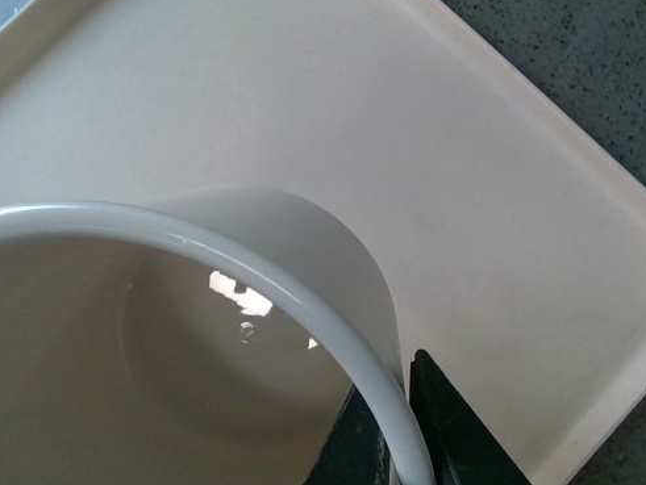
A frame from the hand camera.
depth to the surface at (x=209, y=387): 16.0 centimeters
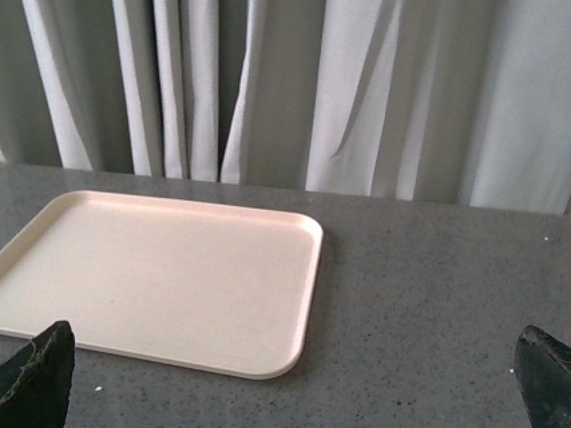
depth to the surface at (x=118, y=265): 50.9 centimeters
